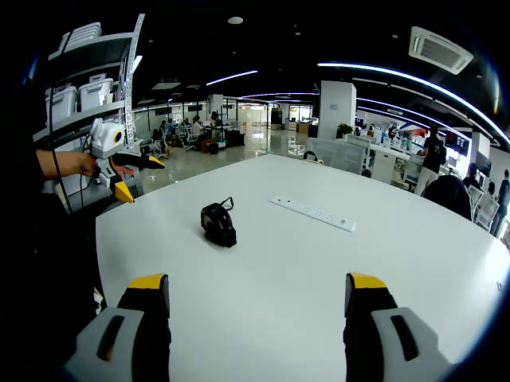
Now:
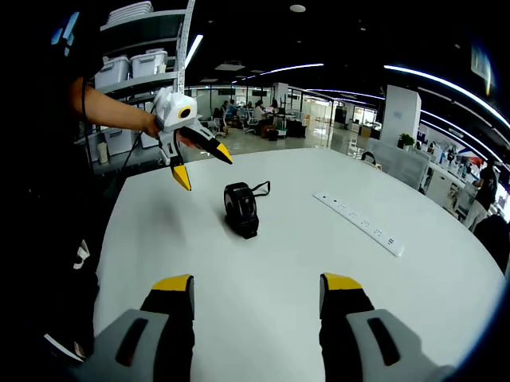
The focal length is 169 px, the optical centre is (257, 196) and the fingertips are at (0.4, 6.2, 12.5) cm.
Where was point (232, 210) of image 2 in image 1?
[212, 227]
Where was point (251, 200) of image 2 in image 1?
[227, 216]
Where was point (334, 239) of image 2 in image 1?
[296, 231]
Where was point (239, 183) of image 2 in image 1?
[212, 204]
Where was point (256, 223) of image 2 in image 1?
[234, 233]
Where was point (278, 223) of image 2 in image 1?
[247, 230]
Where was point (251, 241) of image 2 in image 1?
[232, 249]
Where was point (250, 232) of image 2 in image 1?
[231, 241]
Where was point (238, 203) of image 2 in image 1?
[218, 220]
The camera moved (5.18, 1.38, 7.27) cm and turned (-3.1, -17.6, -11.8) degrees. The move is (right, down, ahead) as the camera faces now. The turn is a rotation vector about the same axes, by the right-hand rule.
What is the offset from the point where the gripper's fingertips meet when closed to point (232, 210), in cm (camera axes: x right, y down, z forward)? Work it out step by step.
Match in image 1: (212, 227)
Lens distortion: too large to triangulate
Estimated depth ≈ 32.0 cm
Right of the camera ≈ -4.9 cm
Down from the camera ≈ 2.7 cm
Offset = (right, down, depth) − fingertips = (-4.9, 2.7, 32.0) − (0.4, 6.2, 12.5) = (-5.3, -3.5, 19.5) cm
Would closing now pinch that exact spot? no
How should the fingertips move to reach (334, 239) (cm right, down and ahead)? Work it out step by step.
Match in image 1: (296, 231)
Lens distortion: too large to triangulate
Estimated depth ≈ 31.3 cm
Right of the camera ≈ 15.7 cm
Down from the camera ≈ 9.0 cm
Offset = (right, down, depth) − fingertips = (15.7, 9.0, 31.3) − (0.4, 6.2, 12.5) = (15.3, 2.8, 18.8) cm
Would closing now pinch that exact spot? no
